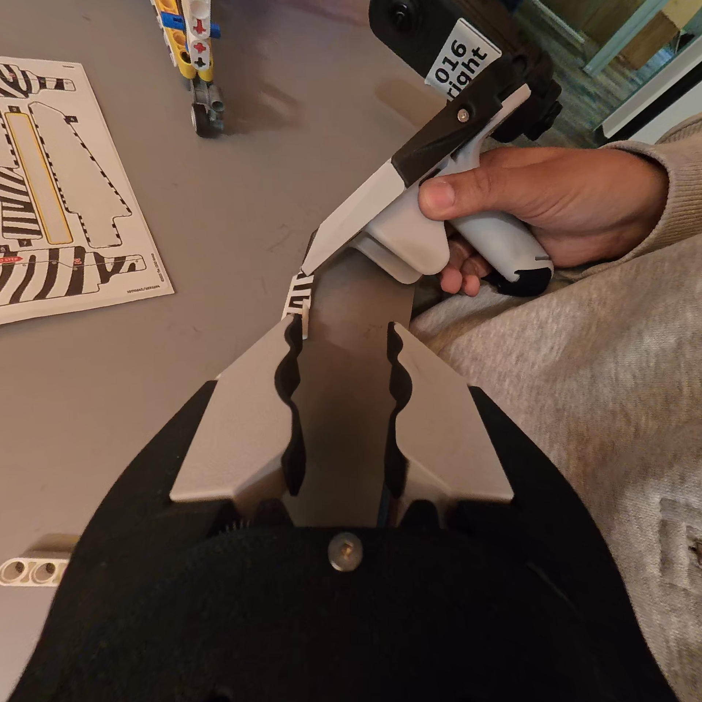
<question>From where this photo was taken, how far away is pixel column 250, row 422? Answer in inches.</question>
<answer>About 3.1 inches</answer>
<question>How far does the camera sit from pixel column 652, row 150? Answer in inches.</question>
<answer>About 5.9 inches</answer>
<question>Could you estimate how far pixel column 85, row 305 is from the camera? Answer in inches.</question>
<answer>About 4.9 inches</answer>
<question>How far back from the lens is pixel column 630, row 23? Answer in inches.</question>
<answer>About 92.9 inches</answer>
<question>Could you work out the distance between pixel column 364, row 6 and pixel column 299, row 260? Answer in inches.</question>
<answer>About 12.0 inches</answer>
